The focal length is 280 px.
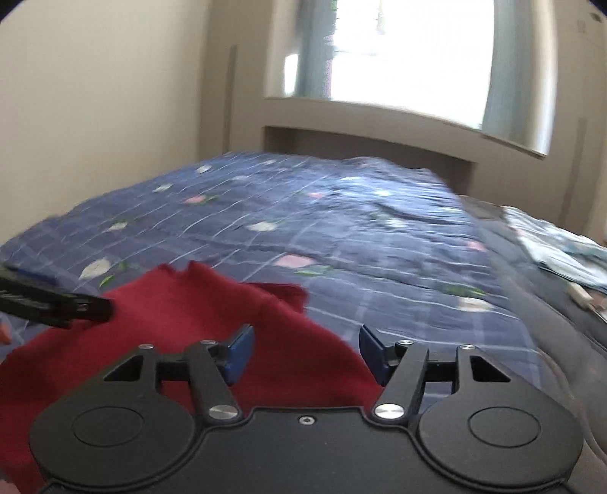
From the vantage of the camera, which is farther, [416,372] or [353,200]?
[353,200]

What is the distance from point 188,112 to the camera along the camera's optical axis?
170.3 centimetres

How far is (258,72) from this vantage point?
5.114 feet

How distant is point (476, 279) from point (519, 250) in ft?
1.326

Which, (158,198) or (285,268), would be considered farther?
(158,198)

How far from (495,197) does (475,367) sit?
180.8 centimetres

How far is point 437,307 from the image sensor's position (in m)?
0.311

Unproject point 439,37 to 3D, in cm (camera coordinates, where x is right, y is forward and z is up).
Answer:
(102.4, 150.6, 172.7)

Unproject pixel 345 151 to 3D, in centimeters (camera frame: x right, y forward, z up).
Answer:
(25.7, 181.2, 73.7)

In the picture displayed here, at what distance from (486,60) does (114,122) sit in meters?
2.573

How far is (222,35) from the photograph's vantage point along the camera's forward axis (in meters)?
1.480

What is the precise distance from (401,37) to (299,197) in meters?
1.987

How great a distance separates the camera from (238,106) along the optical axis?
1.700 metres

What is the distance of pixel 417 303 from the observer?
31.7cm

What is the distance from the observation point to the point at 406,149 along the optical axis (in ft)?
5.328

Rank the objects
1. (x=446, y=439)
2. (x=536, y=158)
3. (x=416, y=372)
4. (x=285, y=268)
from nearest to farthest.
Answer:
1. (x=446, y=439)
2. (x=416, y=372)
3. (x=285, y=268)
4. (x=536, y=158)

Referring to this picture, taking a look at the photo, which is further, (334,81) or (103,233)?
(334,81)

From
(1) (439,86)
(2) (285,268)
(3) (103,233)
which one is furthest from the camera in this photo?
(1) (439,86)

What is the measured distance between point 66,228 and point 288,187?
0.571m

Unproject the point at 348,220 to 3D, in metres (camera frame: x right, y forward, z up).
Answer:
(0.079, 0.541, 0.079)

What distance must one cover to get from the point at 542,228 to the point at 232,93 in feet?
6.381

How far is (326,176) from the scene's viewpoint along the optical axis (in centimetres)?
93.8

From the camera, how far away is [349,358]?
7.12 inches
